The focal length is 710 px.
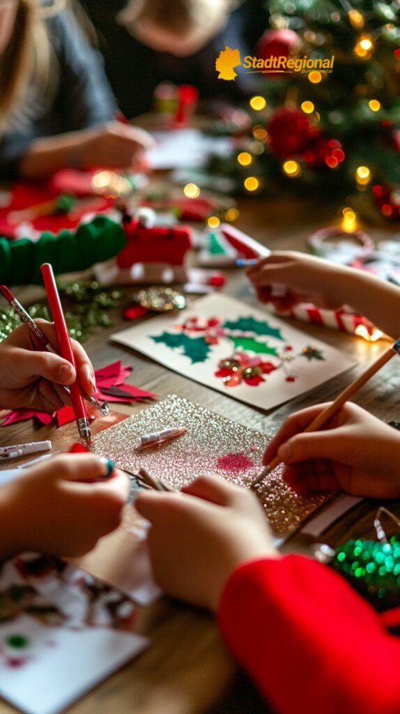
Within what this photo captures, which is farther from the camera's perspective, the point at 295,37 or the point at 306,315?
the point at 295,37

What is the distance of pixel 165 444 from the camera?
741 millimetres

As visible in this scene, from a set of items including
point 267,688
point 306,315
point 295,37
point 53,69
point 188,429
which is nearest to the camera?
point 267,688

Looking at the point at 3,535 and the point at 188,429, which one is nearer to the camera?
the point at 3,535

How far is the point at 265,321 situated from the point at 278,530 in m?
0.45

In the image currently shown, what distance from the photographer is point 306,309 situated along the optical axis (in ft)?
3.35

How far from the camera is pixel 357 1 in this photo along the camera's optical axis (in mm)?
1240

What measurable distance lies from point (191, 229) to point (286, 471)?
2.31 ft

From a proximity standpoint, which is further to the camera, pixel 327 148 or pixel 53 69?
pixel 53 69

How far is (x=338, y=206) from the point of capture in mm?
1426

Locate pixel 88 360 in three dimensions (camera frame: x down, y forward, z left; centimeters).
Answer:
(0, 78, 12)

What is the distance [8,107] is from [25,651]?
52.7 inches

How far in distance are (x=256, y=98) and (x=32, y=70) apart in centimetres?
55

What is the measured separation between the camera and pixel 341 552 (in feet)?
1.90

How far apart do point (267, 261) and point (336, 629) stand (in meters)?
0.62

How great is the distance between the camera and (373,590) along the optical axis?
0.56 meters

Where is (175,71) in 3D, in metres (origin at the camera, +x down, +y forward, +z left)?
(-0.95, 2.34, 0.08)

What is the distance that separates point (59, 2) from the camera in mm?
1798

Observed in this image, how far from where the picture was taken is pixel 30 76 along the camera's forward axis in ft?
5.58

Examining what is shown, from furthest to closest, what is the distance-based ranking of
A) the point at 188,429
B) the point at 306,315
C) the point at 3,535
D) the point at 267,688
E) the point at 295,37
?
1. the point at 295,37
2. the point at 306,315
3. the point at 188,429
4. the point at 3,535
5. the point at 267,688

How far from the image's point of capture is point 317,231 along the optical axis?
1308mm

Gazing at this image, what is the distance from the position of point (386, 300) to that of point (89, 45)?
5.00ft

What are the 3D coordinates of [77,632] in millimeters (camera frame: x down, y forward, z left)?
(202, 518, 90)
